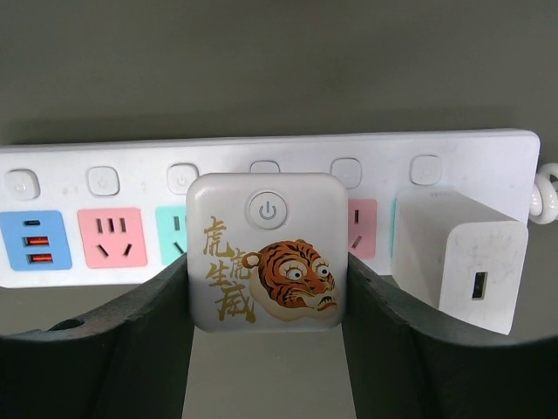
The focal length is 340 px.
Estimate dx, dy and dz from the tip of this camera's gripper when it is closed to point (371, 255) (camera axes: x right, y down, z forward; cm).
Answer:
(5.5, 0.3, 3.9)

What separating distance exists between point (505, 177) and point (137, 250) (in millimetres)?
199

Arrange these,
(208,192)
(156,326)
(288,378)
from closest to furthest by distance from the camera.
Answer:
(156,326) < (208,192) < (288,378)

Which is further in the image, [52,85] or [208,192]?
[52,85]

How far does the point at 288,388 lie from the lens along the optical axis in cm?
24.7

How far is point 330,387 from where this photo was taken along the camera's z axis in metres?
0.247

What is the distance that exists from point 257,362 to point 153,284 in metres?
0.163

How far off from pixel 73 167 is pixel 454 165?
195 millimetres

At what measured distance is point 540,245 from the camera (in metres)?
0.219

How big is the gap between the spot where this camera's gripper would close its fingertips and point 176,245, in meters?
0.063

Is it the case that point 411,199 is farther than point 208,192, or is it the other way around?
point 411,199

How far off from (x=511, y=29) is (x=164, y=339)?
0.228 meters

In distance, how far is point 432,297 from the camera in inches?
5.48

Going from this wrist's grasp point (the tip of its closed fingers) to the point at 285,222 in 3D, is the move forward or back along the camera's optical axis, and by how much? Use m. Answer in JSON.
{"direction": "back", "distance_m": 0.035}

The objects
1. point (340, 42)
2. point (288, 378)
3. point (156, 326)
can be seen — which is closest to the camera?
point (156, 326)

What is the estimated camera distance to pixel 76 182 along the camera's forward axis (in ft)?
0.572

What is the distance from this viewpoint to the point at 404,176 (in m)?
0.176

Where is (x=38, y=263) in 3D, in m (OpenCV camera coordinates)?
(-0.133, 0.028, 0.186)

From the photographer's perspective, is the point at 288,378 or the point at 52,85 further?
the point at 288,378

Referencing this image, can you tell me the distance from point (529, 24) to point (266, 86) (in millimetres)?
148

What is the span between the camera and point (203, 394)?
248 mm

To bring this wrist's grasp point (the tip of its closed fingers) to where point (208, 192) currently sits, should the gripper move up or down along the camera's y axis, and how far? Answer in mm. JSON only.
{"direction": "up", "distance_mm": 27}

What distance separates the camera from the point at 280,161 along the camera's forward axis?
0.570ft

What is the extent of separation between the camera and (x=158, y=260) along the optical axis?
0.187m

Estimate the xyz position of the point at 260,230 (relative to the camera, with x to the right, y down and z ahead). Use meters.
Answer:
(-0.006, 0.006, 0.115)

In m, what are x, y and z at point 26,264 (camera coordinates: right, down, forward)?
(-0.139, 0.029, 0.187)

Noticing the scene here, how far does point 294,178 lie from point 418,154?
0.291ft
